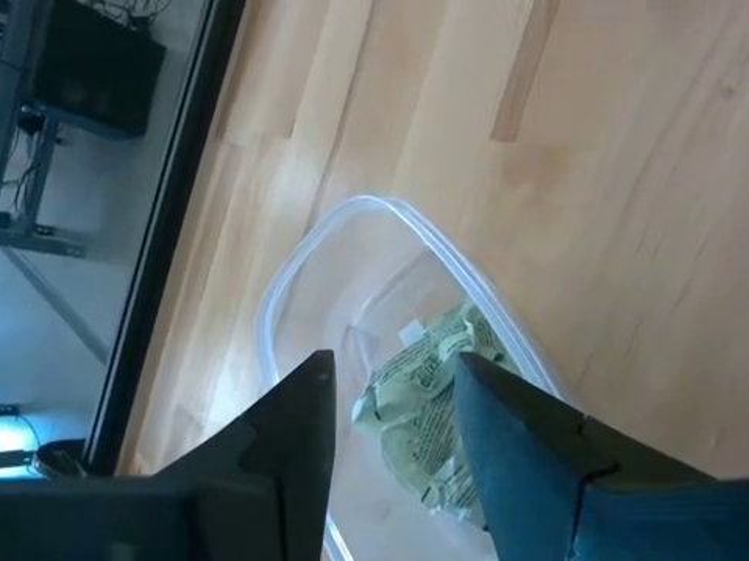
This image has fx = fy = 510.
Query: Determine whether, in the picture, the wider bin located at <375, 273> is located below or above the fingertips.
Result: above
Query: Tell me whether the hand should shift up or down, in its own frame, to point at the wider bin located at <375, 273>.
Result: down
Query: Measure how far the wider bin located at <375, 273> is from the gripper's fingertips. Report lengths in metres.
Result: 0.129
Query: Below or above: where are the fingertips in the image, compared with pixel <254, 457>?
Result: above
